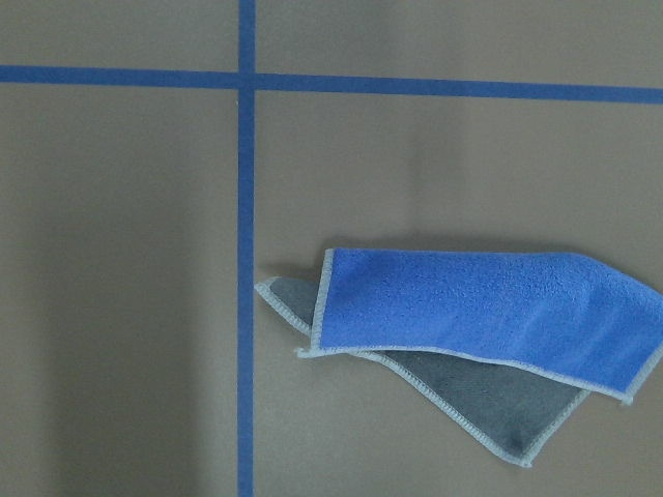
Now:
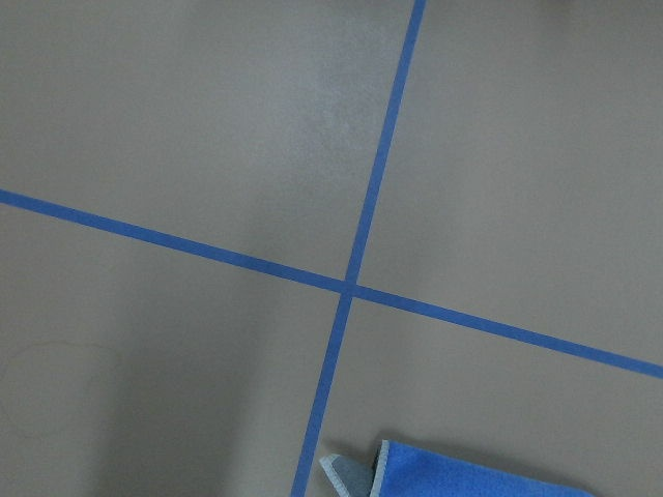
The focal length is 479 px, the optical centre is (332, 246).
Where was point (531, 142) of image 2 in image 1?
out of view
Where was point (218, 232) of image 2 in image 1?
[58, 46]
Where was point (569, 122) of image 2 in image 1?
out of view
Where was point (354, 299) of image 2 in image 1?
[257, 92]
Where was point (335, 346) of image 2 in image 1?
[247, 156]
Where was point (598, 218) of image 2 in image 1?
out of view
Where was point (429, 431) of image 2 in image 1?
[381, 228]
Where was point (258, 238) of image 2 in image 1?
[113, 42]
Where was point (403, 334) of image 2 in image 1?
[328, 123]
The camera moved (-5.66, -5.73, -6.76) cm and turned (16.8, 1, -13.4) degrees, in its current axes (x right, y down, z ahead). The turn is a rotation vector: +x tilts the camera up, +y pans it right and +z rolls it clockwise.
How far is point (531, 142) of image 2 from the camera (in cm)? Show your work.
Same point in image 1: out of view, so can't triangulate
Estimated depth ≈ 42.5 cm
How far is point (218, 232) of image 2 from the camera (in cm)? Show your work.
Same point in image 1: (58, 46)
Lens distortion: small
Without the rotation = (58, 46) rotated by (-16.8, -1, 13.4) degrees = (106, 142)
Disparity in x = 106 - 218 = -112 px
Pixels from centre = 106 - 332 = -226 px
Depth = (focal length × move right - pixels from centre × move ahead) / disparity = (479 × (-5.66) - (-226) × (-6.76)) / (-112) = (-2711.14 - 1527.76) / (-112) = -4238.9 / (-112) = 37.8 cm
